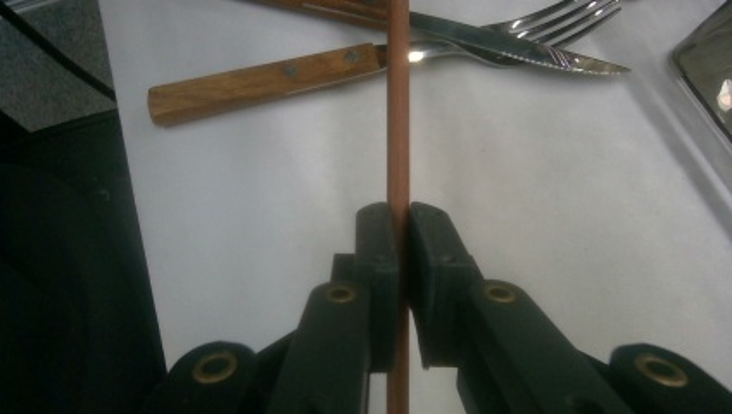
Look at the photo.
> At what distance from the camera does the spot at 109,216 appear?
8.6 in
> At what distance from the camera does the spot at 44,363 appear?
6.0 in
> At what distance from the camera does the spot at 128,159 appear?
6.2 in
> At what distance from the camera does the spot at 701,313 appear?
5.5 in
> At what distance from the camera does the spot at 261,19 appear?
6.9 in
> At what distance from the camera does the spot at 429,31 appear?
6.5 in
